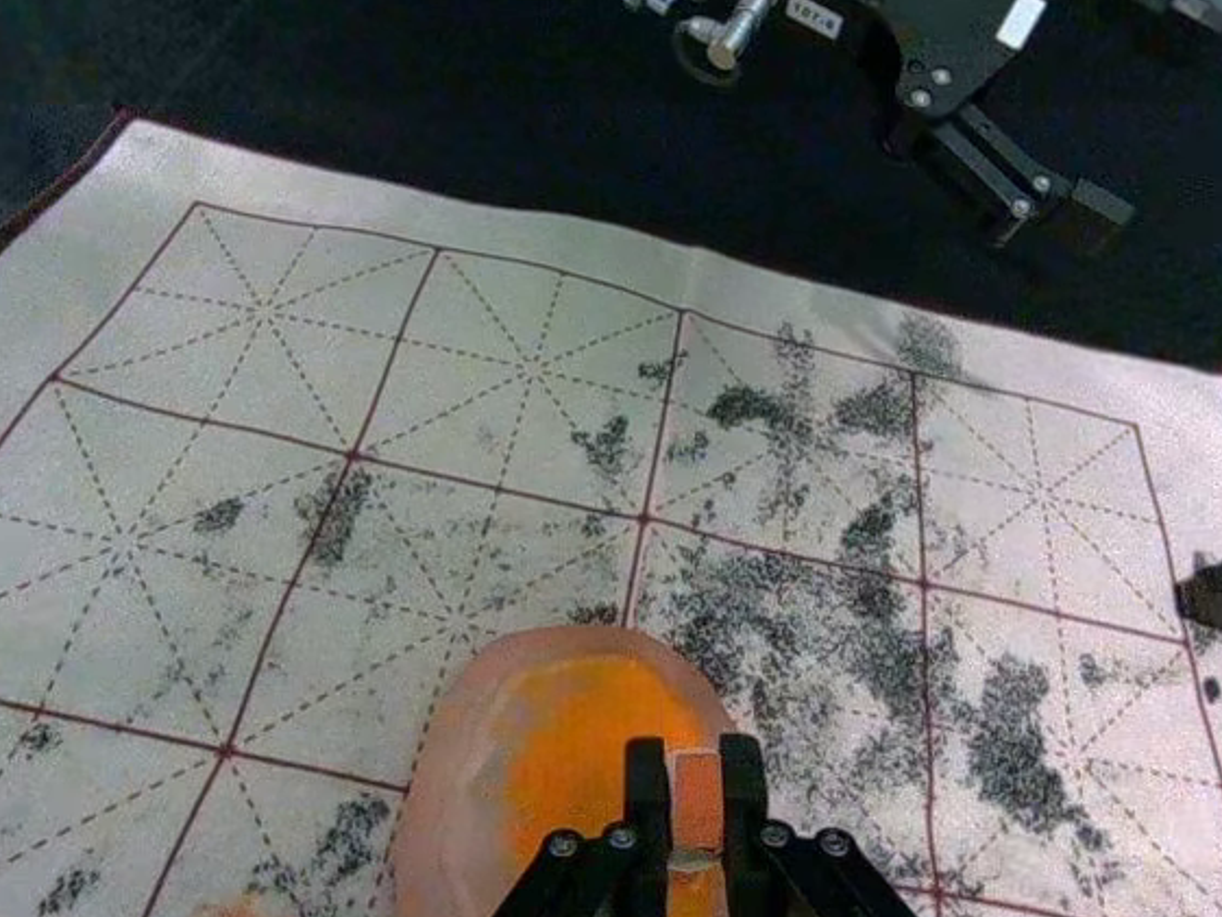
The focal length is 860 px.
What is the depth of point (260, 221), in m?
0.33
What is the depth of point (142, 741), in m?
0.22
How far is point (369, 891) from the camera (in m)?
0.21
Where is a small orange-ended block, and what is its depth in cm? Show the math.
Pixel: (695, 776)
Opposite edges: (697, 750), (697, 848)
Size in pixels = 848 - 750 = 98 px
Actual size ≈ 1.7 cm
Depth = focal length · actual size / size in pixels = 860 · 1.7 / 98 = 14.9 cm
